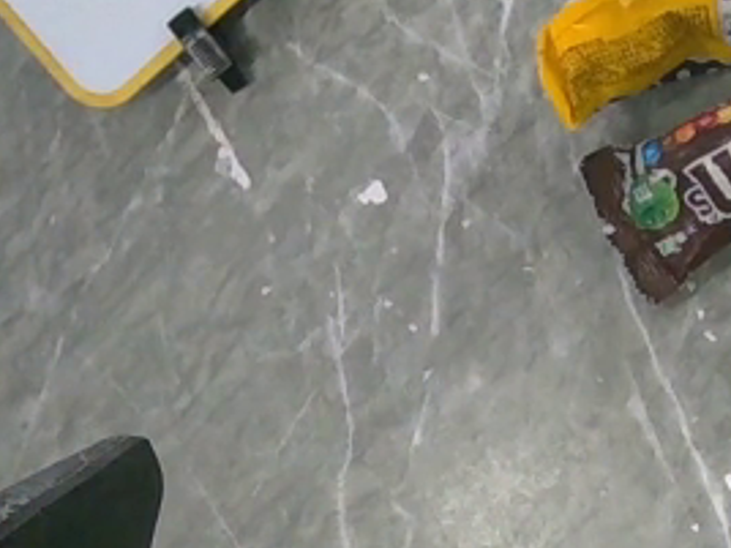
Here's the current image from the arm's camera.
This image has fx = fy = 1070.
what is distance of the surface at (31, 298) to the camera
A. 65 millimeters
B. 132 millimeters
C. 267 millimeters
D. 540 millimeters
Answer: D
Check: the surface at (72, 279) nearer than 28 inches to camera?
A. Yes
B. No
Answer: A
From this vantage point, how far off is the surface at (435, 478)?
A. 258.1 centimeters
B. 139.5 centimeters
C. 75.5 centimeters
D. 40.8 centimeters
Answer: D
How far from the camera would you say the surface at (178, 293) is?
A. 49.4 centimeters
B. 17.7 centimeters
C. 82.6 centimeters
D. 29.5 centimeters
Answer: A
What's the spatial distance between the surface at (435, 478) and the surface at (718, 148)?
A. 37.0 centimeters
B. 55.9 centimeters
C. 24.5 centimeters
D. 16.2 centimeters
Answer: D
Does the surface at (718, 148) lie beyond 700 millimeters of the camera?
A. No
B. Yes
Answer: A
